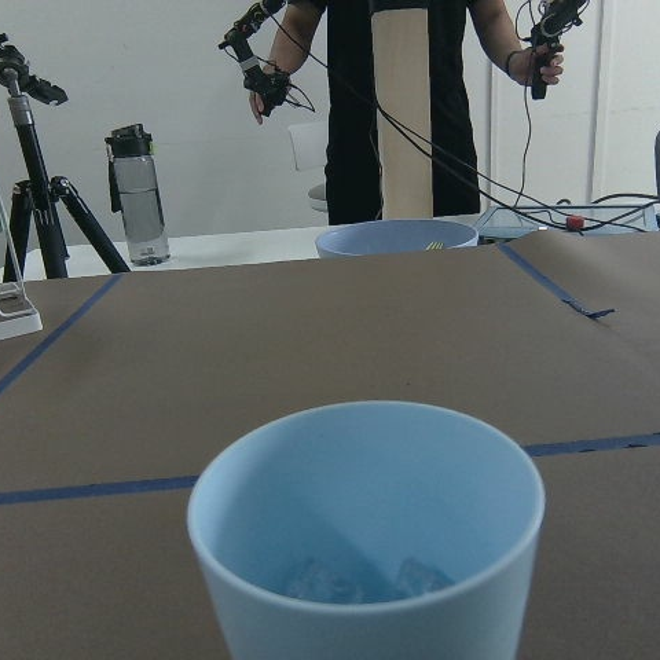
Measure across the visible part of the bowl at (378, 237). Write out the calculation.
True span ≈ 19.8 cm
Edges: (315, 242), (474, 229)
Span in the image = sqrt((474 - 315)^2 + (242 - 229)^2) = 160 px
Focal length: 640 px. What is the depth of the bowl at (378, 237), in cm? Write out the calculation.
Distance from the camera = focal length * true span / span in the image = 640 * 19.8 / 160 = 79.2 cm
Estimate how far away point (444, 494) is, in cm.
17.3
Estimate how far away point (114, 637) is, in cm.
21.8
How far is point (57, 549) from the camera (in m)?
0.26
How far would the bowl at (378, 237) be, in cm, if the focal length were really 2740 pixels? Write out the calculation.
Distance from the camera = focal length * true span / span in the image = 2740 * 19.8 / 160 = 339.1 cm
